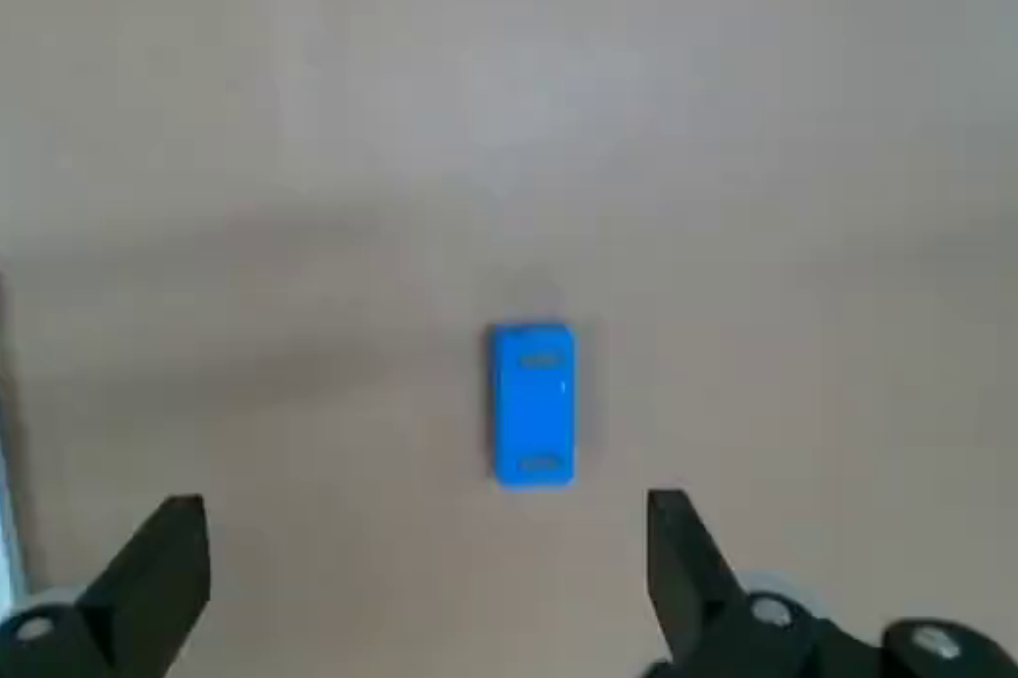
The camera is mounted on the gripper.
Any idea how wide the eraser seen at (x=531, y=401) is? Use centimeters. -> Looks like 6 cm.
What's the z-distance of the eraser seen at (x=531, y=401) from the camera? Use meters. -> It's 0.50 m away.
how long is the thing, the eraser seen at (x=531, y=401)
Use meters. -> I'd put the eraser seen at (x=531, y=401) at 0.11 m.
